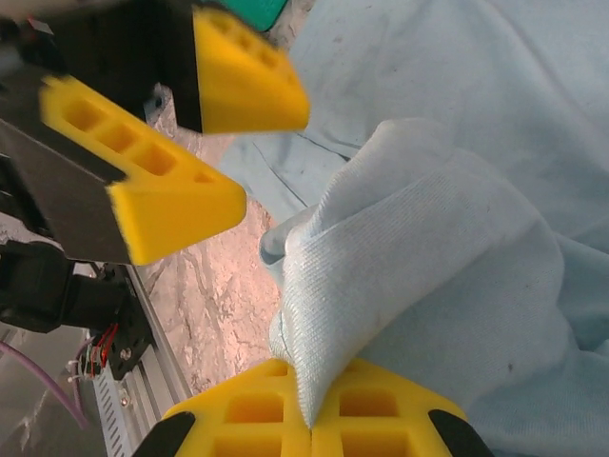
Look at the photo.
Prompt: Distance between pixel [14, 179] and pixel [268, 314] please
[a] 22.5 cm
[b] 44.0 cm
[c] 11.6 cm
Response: a

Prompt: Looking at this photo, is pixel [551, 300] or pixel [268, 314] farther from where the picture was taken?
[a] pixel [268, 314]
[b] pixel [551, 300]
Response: a

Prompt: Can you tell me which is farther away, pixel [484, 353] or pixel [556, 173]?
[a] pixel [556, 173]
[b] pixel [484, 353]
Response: a

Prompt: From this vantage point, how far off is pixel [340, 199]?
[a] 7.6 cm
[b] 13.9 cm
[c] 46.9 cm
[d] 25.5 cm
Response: a

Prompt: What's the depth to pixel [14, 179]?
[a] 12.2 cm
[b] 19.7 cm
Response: a

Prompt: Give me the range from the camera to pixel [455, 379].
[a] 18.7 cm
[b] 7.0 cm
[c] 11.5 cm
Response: c

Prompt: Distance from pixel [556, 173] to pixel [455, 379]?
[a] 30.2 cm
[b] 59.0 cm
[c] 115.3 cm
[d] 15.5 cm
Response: d

